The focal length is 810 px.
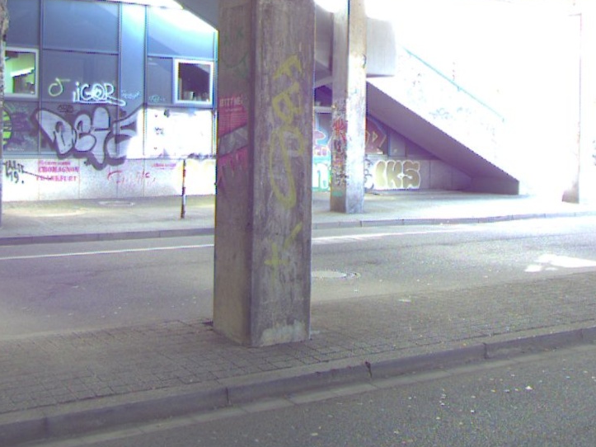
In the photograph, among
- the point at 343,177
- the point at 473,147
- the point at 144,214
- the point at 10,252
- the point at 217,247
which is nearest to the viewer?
the point at 217,247

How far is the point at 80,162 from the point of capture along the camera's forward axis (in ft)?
54.7

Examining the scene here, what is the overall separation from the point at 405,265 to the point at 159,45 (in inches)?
400

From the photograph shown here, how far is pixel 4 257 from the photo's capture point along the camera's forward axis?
944cm

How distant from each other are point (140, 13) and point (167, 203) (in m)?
4.25

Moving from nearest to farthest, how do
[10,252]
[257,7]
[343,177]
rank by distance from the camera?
1. [257,7]
2. [10,252]
3. [343,177]

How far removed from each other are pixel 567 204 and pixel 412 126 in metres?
4.32

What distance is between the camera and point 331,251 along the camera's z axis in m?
10.3

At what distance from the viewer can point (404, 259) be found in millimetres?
9695

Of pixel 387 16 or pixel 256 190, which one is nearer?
pixel 256 190

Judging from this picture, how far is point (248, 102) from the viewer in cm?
513

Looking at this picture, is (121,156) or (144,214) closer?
(144,214)

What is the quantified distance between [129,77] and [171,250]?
783cm

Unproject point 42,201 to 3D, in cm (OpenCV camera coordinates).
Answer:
(-500, -41, 1567)

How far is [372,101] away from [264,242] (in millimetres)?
15040

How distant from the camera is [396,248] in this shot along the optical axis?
1070cm

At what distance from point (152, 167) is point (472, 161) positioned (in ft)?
29.1

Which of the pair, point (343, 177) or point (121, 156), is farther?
point (121, 156)

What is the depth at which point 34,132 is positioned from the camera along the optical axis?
16035mm

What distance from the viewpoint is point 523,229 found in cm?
1328

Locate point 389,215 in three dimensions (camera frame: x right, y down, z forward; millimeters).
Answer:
(1687, -157, 15370)

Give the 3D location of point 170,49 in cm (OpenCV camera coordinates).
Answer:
(-283, -369, 1751)

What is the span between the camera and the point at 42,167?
1622 centimetres
